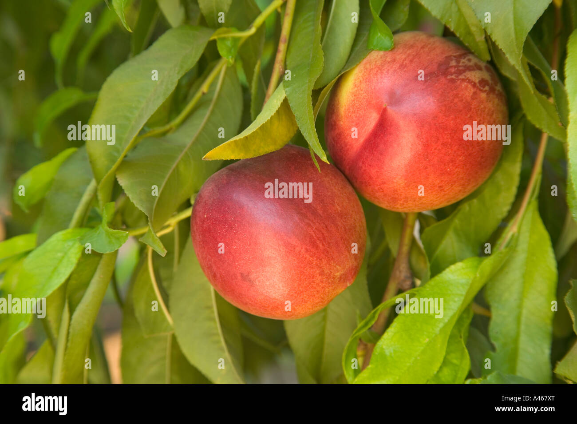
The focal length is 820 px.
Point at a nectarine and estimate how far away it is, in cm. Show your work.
Pixel: (416, 123)
Opposite edges: (335, 163), (499, 84)
Size in pixels = sqrt((499 - 335)^2 + (163 - 84)^2) = 182 px
True size ≈ 6.9 cm
Depth = focal length * true size / size in pixels = 820 * 6.9 / 182 = 31.1 cm
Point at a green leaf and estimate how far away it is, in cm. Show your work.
Pixel: (138, 96)
Opposite edges: (98, 198), (187, 25)
Size in pixels = sqrt((187 - 98)^2 + (198 - 25)^2) = 195 px
True size ≈ 7.9 cm
Depth = focal length * true size / size in pixels = 820 * 7.9 / 195 = 33.2 cm
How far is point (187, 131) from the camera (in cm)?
34.6
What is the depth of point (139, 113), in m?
0.327
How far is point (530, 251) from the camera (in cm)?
32.7
